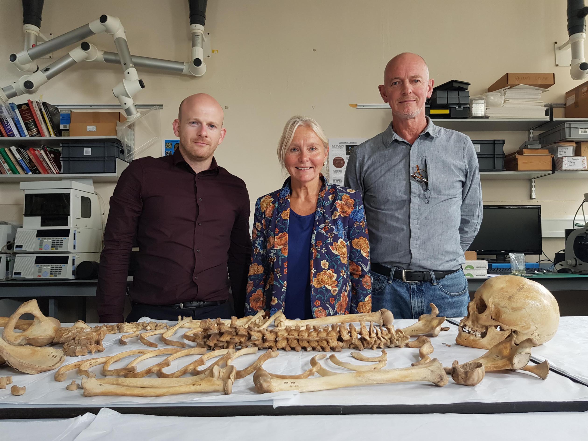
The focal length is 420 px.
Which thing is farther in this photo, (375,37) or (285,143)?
(375,37)

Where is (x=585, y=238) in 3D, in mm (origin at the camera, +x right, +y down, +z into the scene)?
(2352, 146, 3383)

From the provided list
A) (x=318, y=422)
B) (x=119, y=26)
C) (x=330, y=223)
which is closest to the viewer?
(x=318, y=422)

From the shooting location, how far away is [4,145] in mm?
4004

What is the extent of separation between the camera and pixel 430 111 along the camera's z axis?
143 inches

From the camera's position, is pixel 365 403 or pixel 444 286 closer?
pixel 365 403

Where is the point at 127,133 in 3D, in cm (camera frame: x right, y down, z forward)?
(-155, -81, 390)

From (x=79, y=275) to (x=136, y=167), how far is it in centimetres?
164

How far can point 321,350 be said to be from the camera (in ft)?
3.58

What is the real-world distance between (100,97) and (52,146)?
25.6 inches

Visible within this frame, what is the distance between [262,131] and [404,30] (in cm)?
166

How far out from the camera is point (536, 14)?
398cm

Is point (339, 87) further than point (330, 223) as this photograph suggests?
Yes

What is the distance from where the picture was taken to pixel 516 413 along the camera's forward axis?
75 cm

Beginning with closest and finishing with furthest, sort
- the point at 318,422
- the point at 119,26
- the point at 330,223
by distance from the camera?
the point at 318,422
the point at 330,223
the point at 119,26

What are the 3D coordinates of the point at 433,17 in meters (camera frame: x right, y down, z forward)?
(1.33, -1.94, 4.01)

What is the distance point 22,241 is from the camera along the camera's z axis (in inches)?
129

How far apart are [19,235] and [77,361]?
2.82 meters

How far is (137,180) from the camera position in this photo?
203 centimetres

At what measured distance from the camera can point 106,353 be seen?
1100 mm

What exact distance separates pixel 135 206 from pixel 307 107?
2.38m

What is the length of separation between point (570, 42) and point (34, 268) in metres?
4.90

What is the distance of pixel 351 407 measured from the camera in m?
0.75
